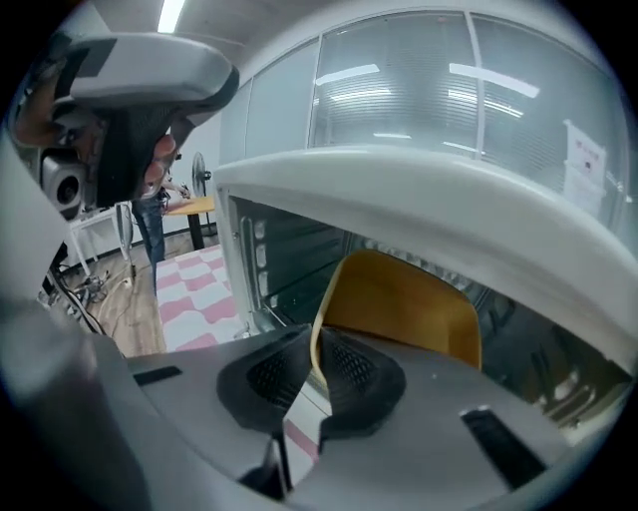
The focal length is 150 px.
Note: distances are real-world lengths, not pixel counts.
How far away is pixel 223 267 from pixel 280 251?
31.1 centimetres

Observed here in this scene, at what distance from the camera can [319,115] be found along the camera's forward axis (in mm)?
890

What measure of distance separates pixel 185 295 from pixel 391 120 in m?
1.176

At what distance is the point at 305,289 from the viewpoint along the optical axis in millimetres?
286

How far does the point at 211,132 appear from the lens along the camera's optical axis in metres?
1.919

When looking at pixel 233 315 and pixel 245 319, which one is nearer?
pixel 245 319

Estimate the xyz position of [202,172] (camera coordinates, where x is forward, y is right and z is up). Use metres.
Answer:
(2.085, -2.072, 1.410)

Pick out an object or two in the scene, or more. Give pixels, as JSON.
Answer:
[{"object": "yellow food container", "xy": [399, 310]}, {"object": "microwave", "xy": [419, 201]}]

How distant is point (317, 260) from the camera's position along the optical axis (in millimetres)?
286

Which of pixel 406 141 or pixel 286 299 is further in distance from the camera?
pixel 406 141

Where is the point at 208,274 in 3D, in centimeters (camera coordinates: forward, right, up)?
(36.8, -31.5, -6.6)

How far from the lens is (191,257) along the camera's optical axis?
42.4 centimetres

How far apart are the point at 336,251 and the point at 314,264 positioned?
71 millimetres

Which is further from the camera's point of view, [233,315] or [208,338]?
[233,315]

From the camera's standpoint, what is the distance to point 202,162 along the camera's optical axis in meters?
2.025

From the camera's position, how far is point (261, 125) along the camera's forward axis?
4.204ft

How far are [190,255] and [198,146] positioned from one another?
291.0cm

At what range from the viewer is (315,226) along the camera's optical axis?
0.249 meters
